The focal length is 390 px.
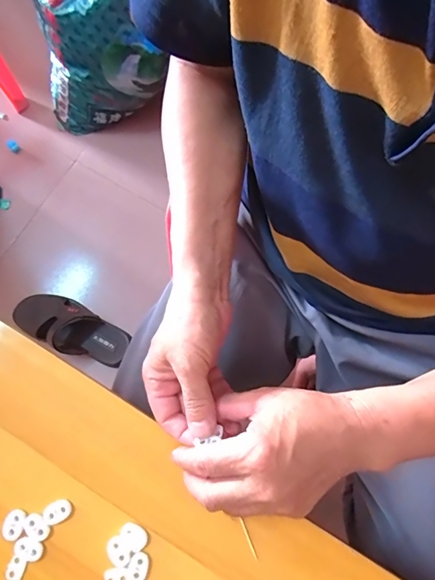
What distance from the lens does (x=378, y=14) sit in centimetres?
19.2

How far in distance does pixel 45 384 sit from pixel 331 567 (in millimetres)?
297

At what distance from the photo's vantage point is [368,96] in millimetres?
233

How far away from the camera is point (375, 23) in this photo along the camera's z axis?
0.20 m

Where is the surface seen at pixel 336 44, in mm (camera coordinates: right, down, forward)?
(66, -135, 217)

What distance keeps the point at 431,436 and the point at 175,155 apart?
31.8 cm

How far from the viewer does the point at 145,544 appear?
0.33 meters

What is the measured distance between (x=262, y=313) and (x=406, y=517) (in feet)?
0.90

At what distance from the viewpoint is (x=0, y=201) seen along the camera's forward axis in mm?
914

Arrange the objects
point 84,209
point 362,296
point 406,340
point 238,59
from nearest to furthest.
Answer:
point 238,59 < point 362,296 < point 406,340 < point 84,209

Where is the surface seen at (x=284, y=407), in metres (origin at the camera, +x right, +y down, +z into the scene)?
(0.050, 0.088, 0.295)

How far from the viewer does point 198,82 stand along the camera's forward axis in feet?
1.16

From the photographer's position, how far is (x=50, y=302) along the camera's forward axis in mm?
836

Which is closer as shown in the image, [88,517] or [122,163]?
[88,517]

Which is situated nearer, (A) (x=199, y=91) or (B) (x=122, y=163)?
(A) (x=199, y=91)

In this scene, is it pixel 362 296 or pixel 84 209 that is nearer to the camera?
pixel 362 296

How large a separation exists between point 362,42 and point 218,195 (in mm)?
173

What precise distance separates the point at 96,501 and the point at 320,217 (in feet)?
1.01

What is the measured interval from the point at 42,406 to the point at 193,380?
0.501 ft

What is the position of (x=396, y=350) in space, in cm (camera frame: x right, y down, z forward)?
(20.1, 6.8, 44.4)

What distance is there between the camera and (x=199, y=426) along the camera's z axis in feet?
1.02

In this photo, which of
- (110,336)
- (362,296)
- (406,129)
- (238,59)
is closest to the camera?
(406,129)

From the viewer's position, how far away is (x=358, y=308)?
1.384ft
